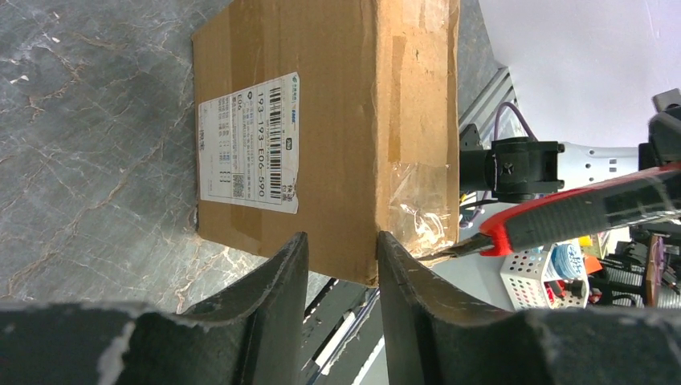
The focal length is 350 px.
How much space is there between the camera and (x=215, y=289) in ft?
0.97

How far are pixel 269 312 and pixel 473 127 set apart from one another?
1.935 ft

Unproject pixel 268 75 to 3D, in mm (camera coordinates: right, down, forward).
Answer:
(-44, -67, 195)

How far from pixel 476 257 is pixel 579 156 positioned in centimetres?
26.0

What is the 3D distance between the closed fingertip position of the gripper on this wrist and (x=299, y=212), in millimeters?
39

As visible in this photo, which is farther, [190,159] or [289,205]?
[190,159]

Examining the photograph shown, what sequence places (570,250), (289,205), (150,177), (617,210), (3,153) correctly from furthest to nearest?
(570,250), (150,177), (3,153), (289,205), (617,210)

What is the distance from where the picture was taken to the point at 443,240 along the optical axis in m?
0.19

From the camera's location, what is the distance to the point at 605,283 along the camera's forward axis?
3256 mm

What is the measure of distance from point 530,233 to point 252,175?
154 millimetres

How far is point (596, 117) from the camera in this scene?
0.68 metres

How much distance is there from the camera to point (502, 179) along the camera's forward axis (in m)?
0.46

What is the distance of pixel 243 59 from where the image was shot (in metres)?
0.21

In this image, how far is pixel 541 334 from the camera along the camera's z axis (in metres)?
0.03

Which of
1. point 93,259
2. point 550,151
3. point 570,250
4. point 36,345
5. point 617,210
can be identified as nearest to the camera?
point 36,345

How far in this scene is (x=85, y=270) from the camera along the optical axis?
23.4cm

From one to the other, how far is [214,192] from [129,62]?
11.2 centimetres

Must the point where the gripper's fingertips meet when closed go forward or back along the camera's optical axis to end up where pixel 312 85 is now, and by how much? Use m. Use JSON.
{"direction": "forward", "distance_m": 0.020}

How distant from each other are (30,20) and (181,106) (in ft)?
0.32

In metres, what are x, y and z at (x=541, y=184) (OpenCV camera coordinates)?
(0.246, -0.012, 0.435)

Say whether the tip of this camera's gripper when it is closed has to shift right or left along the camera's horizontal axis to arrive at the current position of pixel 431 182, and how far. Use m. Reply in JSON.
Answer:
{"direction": "right", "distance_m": 0.047}

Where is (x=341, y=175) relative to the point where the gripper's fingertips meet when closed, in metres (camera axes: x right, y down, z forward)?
(0.000, -0.027, 0.009)

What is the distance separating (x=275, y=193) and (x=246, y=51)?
3.59 inches

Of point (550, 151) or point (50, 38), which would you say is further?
point (550, 151)

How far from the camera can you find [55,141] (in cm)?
22.2

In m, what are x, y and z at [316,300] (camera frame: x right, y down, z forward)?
(-0.033, 0.115, 0.374)

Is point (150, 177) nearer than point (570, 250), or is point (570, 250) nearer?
point (150, 177)
